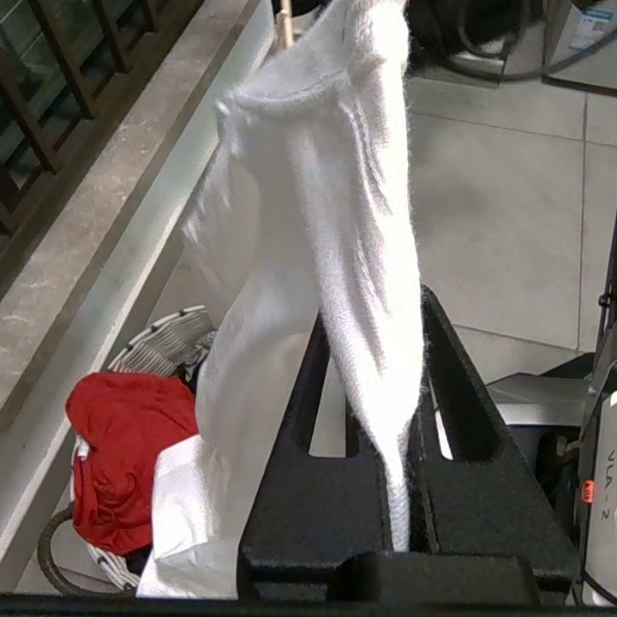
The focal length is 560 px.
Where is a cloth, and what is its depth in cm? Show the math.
Location: (128, 408)
Endpoints: (128, 373), (139, 548)
Apparent size = √((139 - 128)² + (548 - 373)²) = 175 px
Real size ≈ 20.1 cm
Distance = focal length · real size / apparent size = 560 · 20.1 / 175 = 64.3 cm
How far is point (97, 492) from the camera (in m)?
0.631
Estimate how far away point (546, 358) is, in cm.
108.7
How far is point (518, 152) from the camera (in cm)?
136.9
